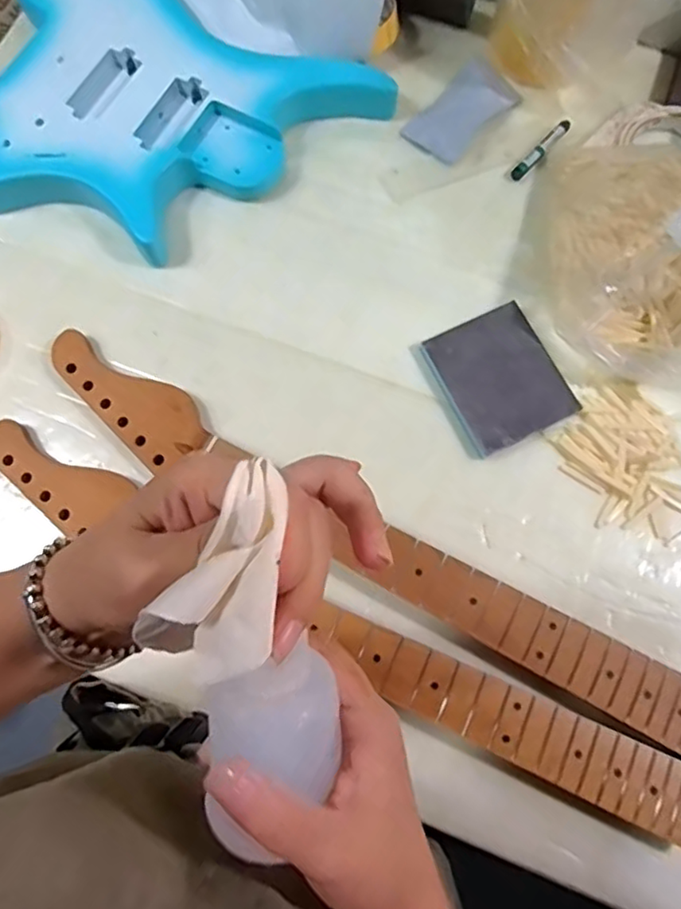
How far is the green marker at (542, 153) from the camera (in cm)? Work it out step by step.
Edges: (511, 180), (570, 121)
Actual size across the view ≈ 8.4 cm
Apparent size = √((570 − 511)² + (180 − 121)²) = 83 px
Focal length ≈ 610 px
Depth = focal length × actual size / apparent size = 610 × 8.4 / 83 = 61.7 cm
